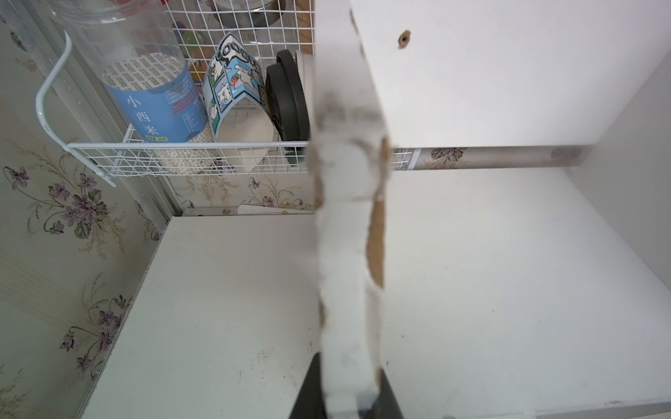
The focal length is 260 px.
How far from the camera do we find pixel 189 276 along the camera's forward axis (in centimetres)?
42.7

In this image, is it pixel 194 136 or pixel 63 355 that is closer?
pixel 194 136

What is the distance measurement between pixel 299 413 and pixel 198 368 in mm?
352

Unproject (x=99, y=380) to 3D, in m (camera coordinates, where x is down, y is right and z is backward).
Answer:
(0.198, -0.289, -0.335)

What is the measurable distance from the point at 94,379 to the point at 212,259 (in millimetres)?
209

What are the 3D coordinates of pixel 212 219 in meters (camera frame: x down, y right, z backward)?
(0.019, -0.225, -0.499)

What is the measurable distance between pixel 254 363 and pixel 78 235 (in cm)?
28.7

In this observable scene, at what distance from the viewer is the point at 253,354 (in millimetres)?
353

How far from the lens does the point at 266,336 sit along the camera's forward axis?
1.201 ft

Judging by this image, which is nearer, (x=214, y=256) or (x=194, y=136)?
(x=194, y=136)

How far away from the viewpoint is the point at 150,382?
33.3cm

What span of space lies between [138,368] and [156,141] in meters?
0.284

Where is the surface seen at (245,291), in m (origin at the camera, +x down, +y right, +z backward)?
(0.117, -0.137, -0.409)

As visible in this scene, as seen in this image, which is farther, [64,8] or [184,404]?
[184,404]

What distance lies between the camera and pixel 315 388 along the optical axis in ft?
0.239

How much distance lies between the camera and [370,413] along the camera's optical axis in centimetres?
6.5

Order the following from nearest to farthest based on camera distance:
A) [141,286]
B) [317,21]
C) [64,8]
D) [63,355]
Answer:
[317,21], [64,8], [63,355], [141,286]

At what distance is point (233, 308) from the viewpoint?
1.284 feet

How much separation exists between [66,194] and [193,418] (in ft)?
1.016

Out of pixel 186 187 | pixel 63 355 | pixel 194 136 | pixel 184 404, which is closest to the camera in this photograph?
pixel 194 136

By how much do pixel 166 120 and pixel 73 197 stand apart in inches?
10.31

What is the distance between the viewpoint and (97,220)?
399 mm

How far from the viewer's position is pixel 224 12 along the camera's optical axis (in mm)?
227
